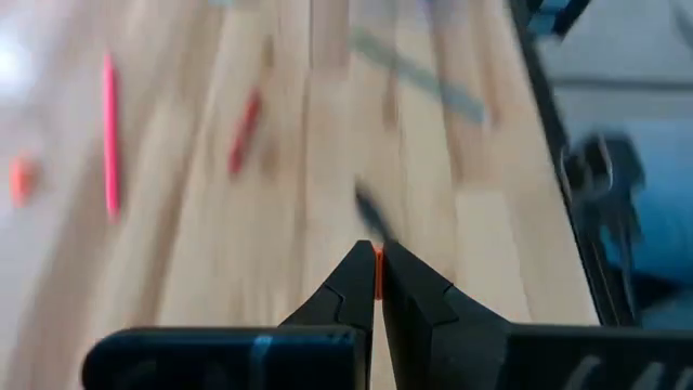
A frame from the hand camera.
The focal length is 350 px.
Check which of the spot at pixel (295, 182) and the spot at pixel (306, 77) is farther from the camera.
The spot at pixel (306, 77)
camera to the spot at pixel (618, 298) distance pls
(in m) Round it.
0.27 m
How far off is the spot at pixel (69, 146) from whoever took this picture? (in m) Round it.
0.30 m
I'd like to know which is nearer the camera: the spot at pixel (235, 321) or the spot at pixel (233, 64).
The spot at pixel (235, 321)
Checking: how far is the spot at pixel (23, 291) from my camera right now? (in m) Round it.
0.24 m
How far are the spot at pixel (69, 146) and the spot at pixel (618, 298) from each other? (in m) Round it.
0.46 m
